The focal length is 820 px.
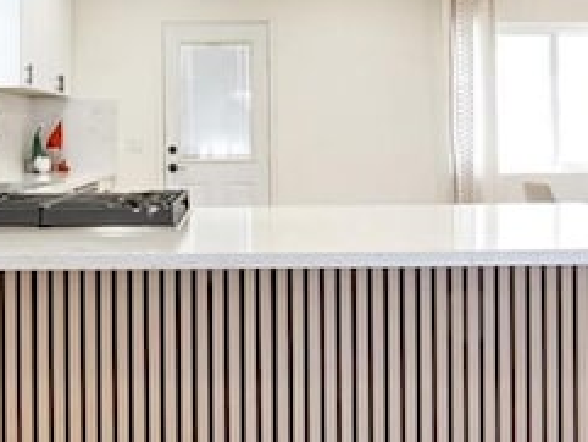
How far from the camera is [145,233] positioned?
2089 millimetres

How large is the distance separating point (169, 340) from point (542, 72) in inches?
215

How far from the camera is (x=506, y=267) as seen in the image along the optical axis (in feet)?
6.80

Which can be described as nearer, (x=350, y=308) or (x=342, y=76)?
(x=350, y=308)

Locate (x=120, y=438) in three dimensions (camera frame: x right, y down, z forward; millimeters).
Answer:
(-444, 553, 2084)

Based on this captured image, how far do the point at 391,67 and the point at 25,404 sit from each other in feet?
16.8

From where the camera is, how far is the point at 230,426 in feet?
6.92

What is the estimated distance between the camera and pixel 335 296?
2.12 metres

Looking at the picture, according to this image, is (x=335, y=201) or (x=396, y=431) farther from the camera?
(x=335, y=201)

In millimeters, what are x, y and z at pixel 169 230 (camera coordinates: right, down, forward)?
(-329, 25, 2144)

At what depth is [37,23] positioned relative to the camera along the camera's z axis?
521 centimetres

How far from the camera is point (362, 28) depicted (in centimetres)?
663

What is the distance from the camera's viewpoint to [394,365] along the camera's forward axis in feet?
7.03

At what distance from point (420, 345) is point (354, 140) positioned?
463cm

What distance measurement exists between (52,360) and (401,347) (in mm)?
888

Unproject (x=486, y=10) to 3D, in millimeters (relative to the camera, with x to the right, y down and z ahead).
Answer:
(1489, -1638, 6514)

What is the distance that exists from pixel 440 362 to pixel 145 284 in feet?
2.57

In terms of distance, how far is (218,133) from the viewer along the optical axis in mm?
6622

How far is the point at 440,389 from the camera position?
2.15m

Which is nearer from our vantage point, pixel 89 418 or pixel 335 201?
pixel 89 418

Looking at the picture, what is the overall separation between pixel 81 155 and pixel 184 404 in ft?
14.0
